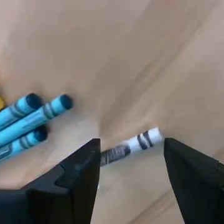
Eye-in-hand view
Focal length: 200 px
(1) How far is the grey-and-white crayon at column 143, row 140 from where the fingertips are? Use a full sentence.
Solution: From the end effector fingertips to the grey-and-white crayon at column 143, row 140 it is 0.7 centimetres.
